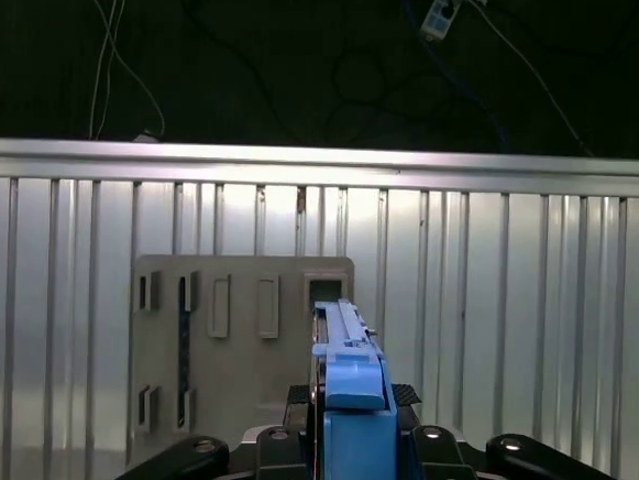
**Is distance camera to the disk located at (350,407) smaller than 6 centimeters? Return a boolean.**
false

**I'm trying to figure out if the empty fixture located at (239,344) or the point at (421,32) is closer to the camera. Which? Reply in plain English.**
Of the empty fixture located at (239,344) and the point at (421,32), the shallower in depth is the empty fixture located at (239,344).

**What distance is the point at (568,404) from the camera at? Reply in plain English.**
The distance between the lens and the point at (568,404) is 42.4 centimeters.

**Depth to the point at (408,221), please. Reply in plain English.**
The distance between the lens and the point at (408,221) is 42.4 centimeters.

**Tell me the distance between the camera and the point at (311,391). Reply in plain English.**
The camera sees the point at (311,391) at a depth of 15.1 centimeters.

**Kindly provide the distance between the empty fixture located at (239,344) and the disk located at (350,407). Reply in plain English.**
The distance of the empty fixture located at (239,344) from the disk located at (350,407) is about 30.5 centimeters.

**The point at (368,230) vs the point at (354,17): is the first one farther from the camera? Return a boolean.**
false

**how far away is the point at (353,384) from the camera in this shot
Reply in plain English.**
The camera is separated from the point at (353,384) by 12.6 centimeters.

